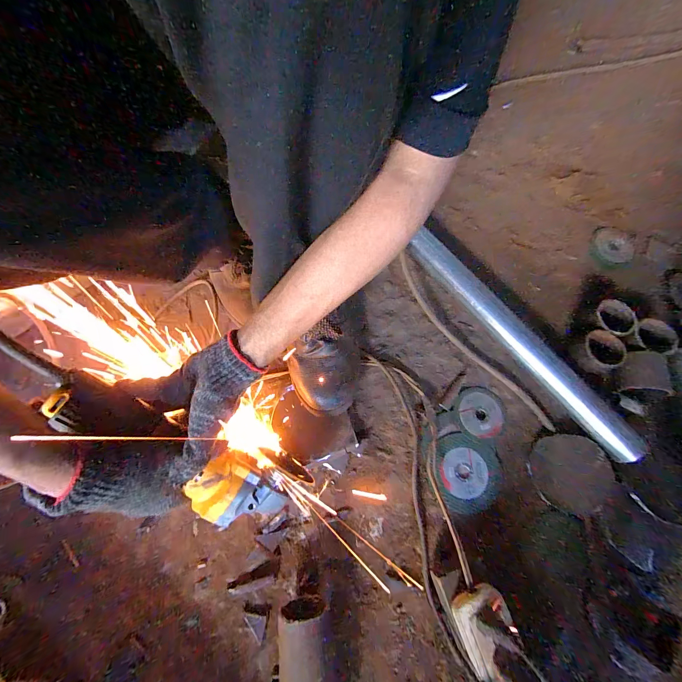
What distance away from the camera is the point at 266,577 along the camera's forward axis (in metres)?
0.399

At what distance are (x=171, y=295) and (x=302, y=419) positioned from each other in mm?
300

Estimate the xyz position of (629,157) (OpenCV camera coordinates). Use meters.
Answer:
(0.558, -0.354, 0.597)

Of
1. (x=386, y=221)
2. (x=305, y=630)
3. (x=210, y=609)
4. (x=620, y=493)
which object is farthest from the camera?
(x=620, y=493)

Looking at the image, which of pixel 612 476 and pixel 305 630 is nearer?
pixel 305 630

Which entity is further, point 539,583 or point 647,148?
point 647,148

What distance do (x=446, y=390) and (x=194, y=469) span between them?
363mm

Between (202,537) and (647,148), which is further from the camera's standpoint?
(647,148)

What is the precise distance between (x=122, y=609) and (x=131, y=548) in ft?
0.218

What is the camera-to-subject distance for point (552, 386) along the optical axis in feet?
1.531

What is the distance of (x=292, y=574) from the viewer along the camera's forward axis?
1.335 feet

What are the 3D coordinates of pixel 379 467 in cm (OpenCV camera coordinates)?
(5.6, 18.3, 44.8)

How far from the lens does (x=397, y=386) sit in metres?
0.480

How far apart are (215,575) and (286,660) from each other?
13.0 centimetres

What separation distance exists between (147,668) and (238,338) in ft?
1.402

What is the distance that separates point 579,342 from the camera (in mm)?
491

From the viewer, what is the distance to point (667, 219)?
57.0 cm

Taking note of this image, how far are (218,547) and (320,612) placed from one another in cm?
15.5

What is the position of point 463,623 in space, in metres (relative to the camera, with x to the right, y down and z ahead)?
(0.140, 0.323, 0.352)

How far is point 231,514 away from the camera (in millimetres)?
329

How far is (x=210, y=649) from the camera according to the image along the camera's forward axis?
1.247 ft

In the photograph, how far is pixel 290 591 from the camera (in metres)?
0.400

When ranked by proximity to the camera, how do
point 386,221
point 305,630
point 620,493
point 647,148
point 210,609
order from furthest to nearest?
point 647,148, point 620,493, point 210,609, point 305,630, point 386,221
